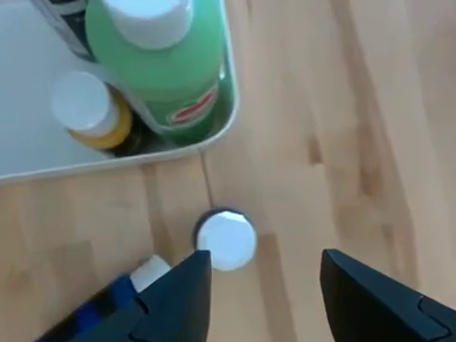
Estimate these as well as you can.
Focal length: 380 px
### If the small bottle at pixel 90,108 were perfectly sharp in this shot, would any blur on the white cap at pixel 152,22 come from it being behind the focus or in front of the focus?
in front of the focus

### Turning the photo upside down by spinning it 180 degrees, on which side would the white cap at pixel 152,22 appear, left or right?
right

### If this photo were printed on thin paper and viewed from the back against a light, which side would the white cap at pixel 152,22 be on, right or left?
right

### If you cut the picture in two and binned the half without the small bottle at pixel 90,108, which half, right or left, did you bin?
right

